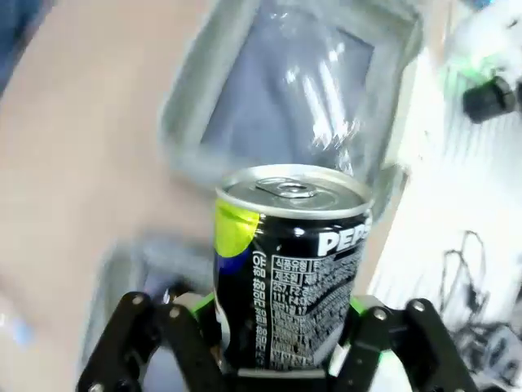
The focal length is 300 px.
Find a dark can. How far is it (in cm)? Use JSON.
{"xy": [294, 222], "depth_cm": 8.1}
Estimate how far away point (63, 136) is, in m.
0.315
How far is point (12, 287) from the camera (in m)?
0.306
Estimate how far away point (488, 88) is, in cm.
43.8
